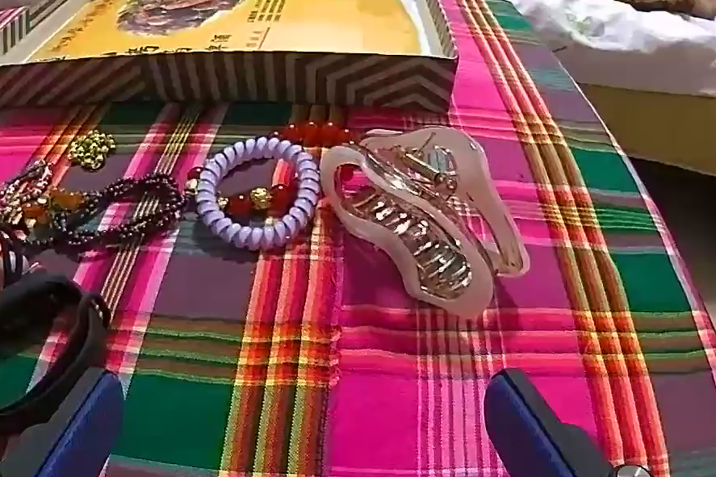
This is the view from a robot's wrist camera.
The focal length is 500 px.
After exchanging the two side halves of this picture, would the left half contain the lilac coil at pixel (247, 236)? no
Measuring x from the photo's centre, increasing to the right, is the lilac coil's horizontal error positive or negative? negative
